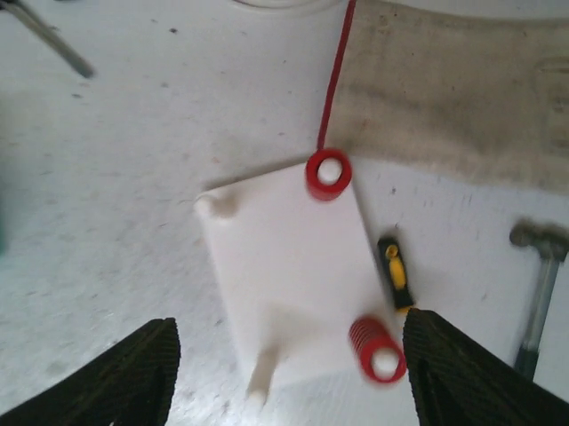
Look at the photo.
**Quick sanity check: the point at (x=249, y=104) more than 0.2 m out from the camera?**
yep

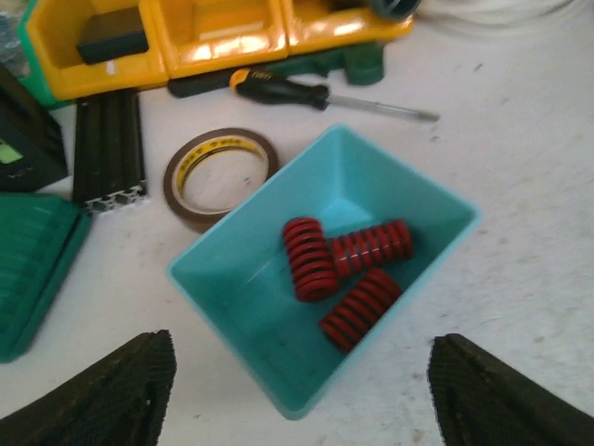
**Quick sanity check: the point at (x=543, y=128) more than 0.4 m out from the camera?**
nope

